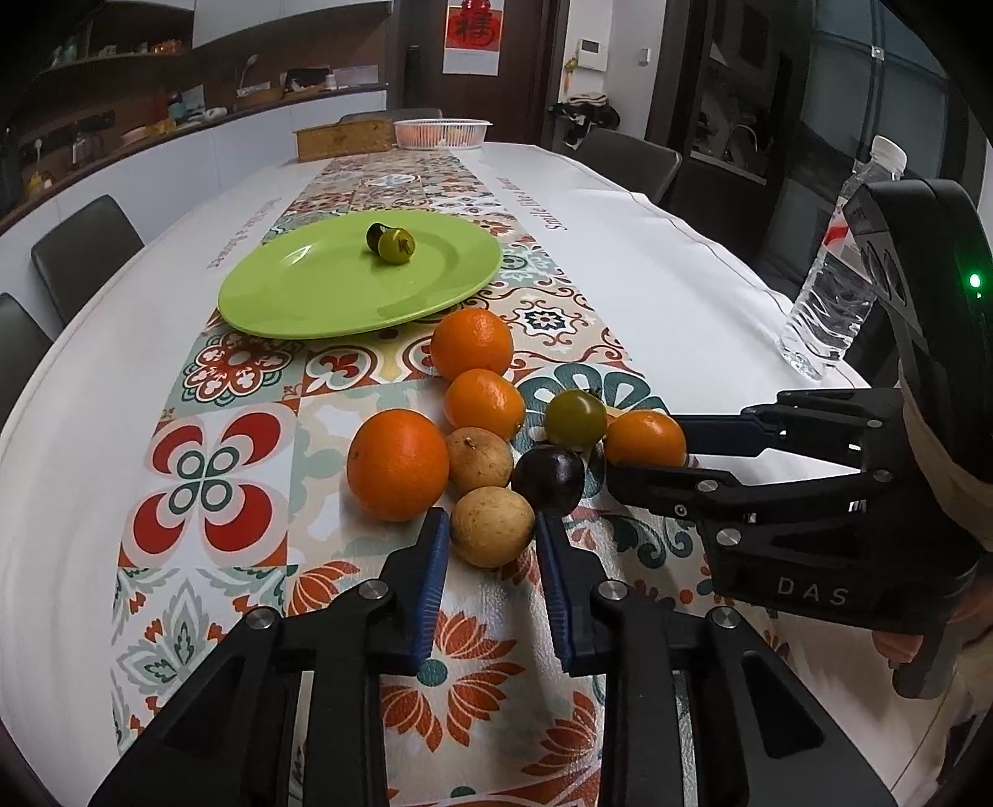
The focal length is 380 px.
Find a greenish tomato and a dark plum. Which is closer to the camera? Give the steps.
Greenish tomato: at (576, 419), depth ~ 15.8 cm
Dark plum: at (550, 482), depth ~ 13.3 cm
Comparison: 13.3 < 15.8
Answer: dark plum
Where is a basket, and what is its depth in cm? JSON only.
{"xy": [442, 132], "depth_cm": 73.4}
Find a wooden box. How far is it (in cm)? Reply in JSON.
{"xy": [343, 140], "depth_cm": 73.2}
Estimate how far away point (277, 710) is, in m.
0.050
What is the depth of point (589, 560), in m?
0.094
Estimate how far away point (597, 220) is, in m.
0.423
